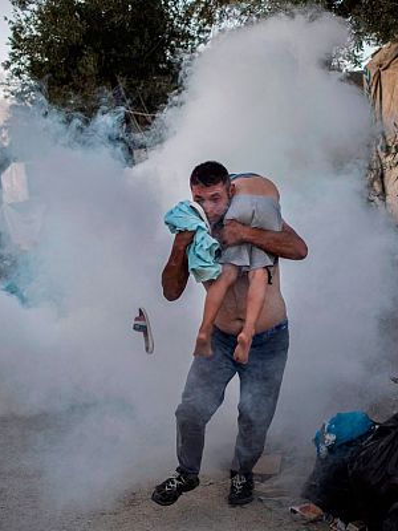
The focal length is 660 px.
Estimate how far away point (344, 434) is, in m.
3.38
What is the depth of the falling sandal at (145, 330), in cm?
402.9
